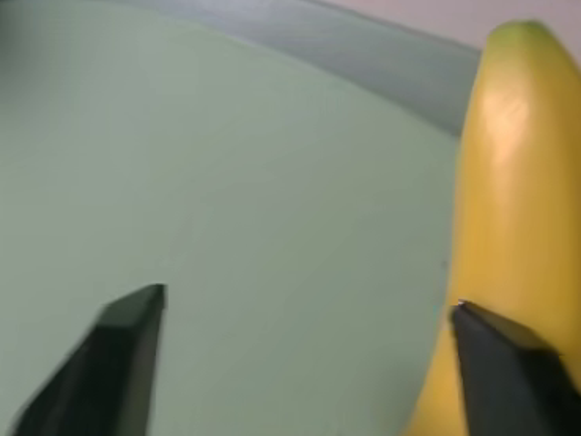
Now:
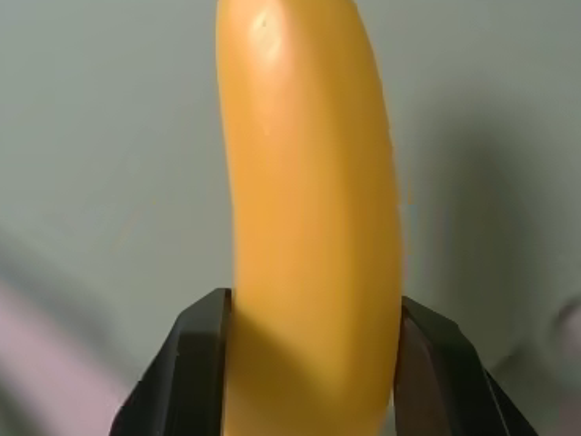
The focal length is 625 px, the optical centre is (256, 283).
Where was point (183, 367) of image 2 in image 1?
on the gripper
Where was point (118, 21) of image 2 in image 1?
[143, 282]
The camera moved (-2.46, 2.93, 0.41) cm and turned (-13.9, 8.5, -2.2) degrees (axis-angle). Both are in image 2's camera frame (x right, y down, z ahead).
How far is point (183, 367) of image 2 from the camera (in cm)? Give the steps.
Same point in image 1: it moves with the camera, so can't triangulate
Estimated depth: about 9.8 cm
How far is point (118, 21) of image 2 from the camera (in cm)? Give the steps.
Same point in image 1: (143, 282)
Lens distortion: small
With the camera's turn undone = (143, 282) rotated by (13.9, -8.5, 2.2) degrees = (41, 117)
Disparity in y = 117 - 21 = 96 px
Pixels from centre = 117 - 283 = -166 px
Depth = (focal length * move down - pixels from centre * move ahead) / disparity = (625 * 2.93 - (-166) * 0.41) / 96 = (1831.25 - (-68.06)) / 96 = 1899.31 / 96 = 19.8 cm
